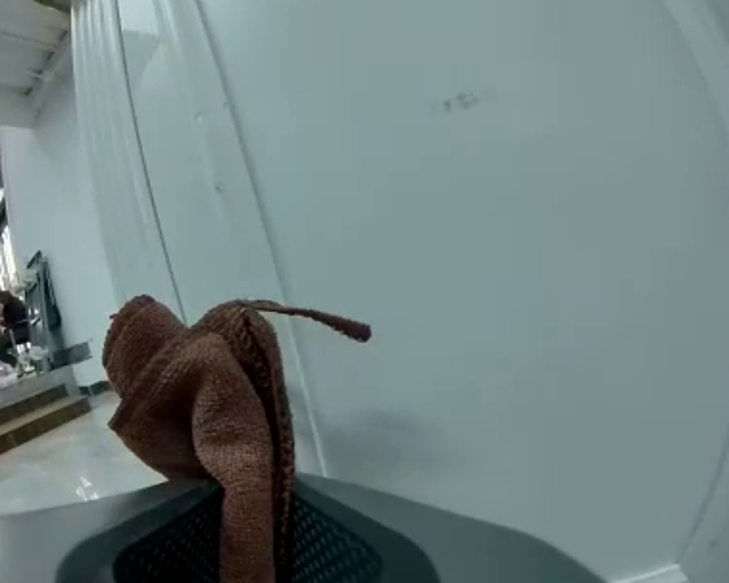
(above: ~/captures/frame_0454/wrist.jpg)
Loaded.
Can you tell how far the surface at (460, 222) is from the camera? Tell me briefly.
Around 98 mm.
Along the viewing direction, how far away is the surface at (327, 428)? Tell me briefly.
Roughly 111 mm.
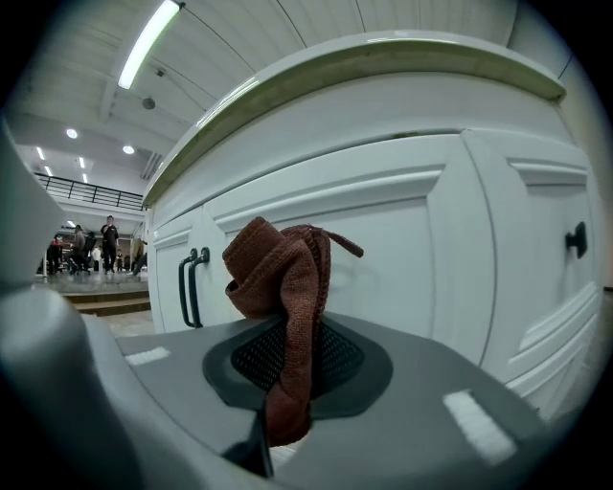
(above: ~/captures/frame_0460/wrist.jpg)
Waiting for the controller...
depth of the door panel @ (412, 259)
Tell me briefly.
Around 84 mm.
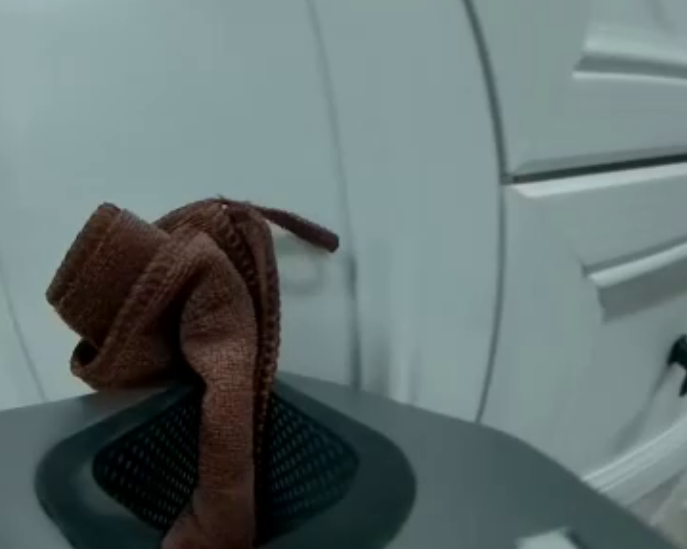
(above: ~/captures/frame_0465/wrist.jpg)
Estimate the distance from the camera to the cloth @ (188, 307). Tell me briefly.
About 74 mm.
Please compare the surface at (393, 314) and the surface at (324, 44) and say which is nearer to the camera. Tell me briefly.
Should be the surface at (324, 44).
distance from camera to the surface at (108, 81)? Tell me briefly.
About 70 mm from the camera.
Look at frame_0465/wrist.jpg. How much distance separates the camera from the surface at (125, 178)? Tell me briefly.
It's roughly 83 mm from the lens.
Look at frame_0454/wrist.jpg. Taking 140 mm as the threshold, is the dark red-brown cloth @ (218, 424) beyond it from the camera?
no
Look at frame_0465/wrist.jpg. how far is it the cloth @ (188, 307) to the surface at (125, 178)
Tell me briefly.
The distance is about 59 mm.
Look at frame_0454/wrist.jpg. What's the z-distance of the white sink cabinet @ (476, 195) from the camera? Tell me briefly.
About 96 mm.
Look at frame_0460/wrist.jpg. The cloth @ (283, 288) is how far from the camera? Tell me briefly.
About 86 mm.
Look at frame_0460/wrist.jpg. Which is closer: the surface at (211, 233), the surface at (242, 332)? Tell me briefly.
Looks like the surface at (242, 332).
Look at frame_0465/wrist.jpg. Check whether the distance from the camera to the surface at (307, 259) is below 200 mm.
yes
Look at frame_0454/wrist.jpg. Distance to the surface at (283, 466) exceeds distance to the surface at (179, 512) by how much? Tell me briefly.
My estimate is 25 mm.
